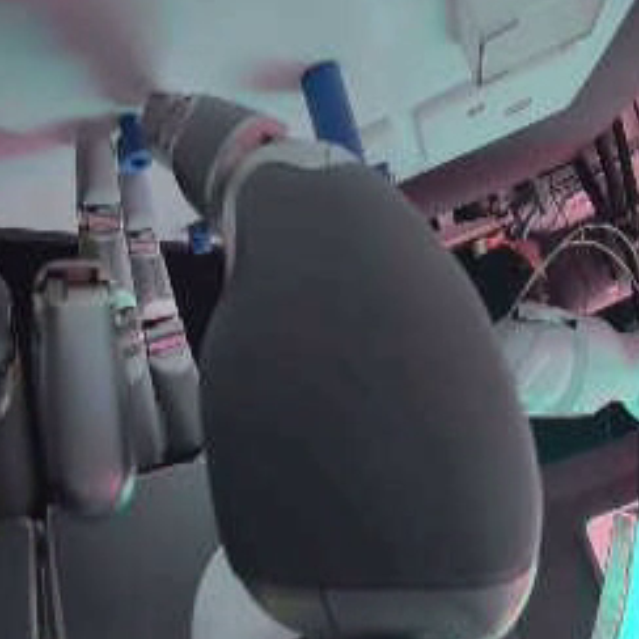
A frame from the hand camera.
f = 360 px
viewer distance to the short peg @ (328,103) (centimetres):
11.5
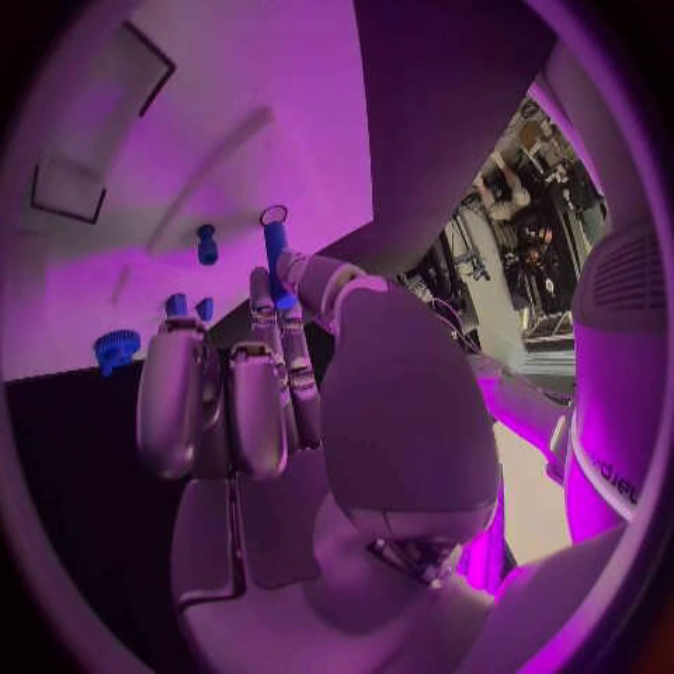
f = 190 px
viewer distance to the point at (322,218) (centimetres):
17.1
